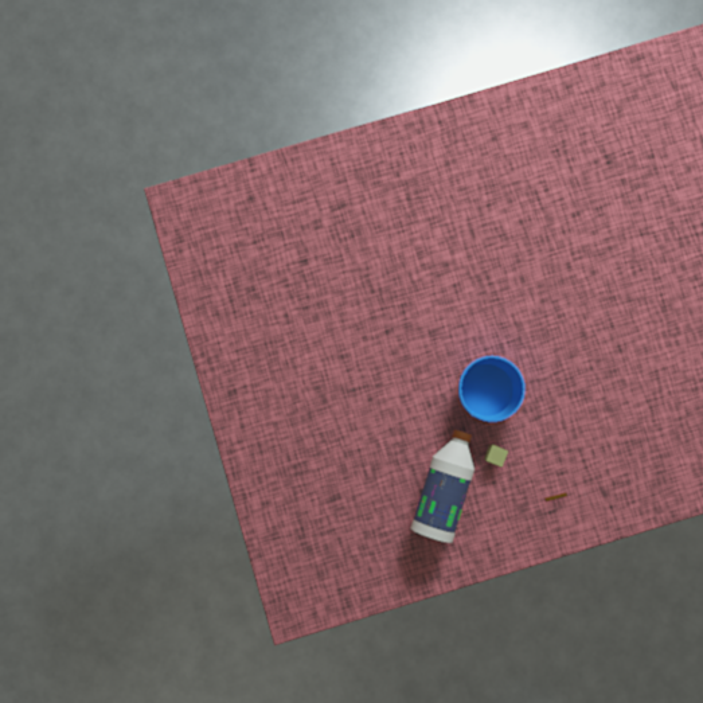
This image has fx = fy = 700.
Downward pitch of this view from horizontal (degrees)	84
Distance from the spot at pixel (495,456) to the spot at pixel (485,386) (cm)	11.6
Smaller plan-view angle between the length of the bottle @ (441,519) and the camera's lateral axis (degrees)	72
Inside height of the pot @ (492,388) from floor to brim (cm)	5.4
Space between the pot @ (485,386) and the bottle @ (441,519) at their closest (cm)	2.8
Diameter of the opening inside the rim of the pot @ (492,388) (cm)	9.7
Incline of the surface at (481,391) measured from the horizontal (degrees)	0
